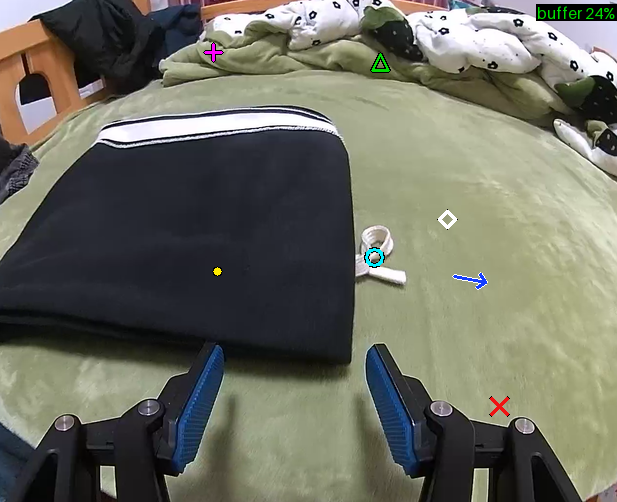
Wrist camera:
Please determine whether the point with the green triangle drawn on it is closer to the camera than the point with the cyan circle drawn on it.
No.
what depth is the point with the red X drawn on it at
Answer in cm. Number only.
13.3
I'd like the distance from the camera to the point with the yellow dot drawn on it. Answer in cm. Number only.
15.8
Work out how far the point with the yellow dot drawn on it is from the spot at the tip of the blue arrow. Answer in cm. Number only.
18.6
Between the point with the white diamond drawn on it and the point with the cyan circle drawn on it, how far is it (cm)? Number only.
9.2
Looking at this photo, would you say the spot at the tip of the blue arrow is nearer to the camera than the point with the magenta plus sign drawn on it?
Yes.
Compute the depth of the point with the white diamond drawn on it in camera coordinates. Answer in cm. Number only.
25.0
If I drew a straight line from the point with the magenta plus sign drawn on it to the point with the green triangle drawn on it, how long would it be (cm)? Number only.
46.1
